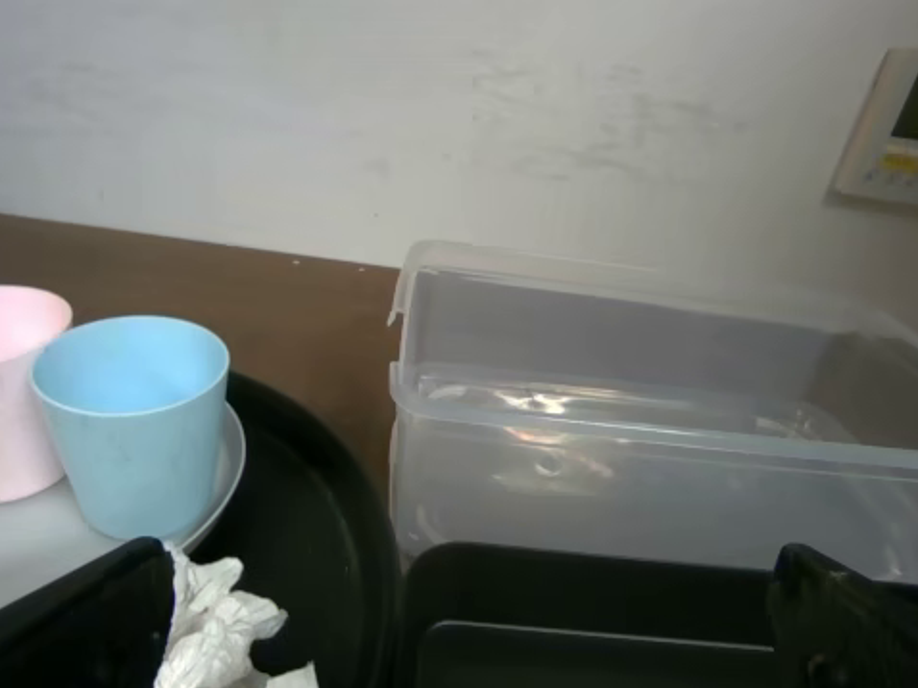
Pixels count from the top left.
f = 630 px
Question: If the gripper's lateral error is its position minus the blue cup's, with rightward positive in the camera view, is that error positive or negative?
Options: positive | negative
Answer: positive

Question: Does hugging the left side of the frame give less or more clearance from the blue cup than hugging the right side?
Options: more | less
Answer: less

